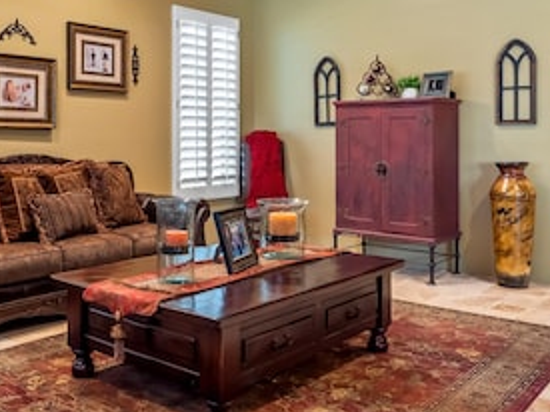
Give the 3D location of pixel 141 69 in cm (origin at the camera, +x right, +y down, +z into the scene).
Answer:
(-124, -127, 581)

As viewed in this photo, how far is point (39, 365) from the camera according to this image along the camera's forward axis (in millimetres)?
3445

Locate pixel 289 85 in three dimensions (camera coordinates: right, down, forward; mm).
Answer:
(135, -1319, 7008)

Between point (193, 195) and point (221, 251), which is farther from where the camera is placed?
point (193, 195)

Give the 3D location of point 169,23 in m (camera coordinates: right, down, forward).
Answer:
(-1.02, -1.76, 6.04)

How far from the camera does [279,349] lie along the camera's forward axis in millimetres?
2959

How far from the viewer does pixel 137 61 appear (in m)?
5.76

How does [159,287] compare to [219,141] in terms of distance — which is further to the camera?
[219,141]

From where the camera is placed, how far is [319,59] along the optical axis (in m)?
6.76

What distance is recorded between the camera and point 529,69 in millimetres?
5607

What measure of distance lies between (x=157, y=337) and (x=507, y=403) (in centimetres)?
163

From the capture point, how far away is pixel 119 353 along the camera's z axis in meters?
3.02

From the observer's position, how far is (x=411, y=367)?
3.61 meters

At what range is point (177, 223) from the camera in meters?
3.24

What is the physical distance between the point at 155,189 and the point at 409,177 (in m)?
2.29

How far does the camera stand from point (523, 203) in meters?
5.39

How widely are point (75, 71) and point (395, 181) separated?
9.40ft

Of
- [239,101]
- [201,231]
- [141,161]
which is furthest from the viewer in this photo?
[239,101]

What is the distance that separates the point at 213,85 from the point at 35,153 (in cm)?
222

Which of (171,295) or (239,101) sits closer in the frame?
(171,295)

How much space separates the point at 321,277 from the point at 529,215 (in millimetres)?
2775

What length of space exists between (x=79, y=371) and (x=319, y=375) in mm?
1205

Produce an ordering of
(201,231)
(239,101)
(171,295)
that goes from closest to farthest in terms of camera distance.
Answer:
(171,295)
(201,231)
(239,101)
